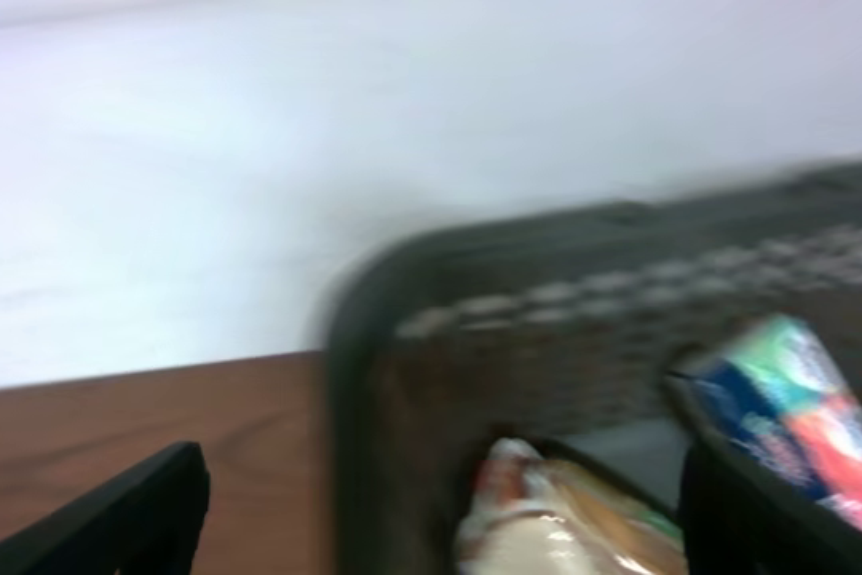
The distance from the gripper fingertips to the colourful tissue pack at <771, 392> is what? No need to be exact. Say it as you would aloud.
thirty-two centimetres

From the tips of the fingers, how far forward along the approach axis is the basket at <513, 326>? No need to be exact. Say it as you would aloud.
twenty centimetres

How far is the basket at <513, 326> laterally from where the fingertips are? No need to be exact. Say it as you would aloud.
six centimetres right

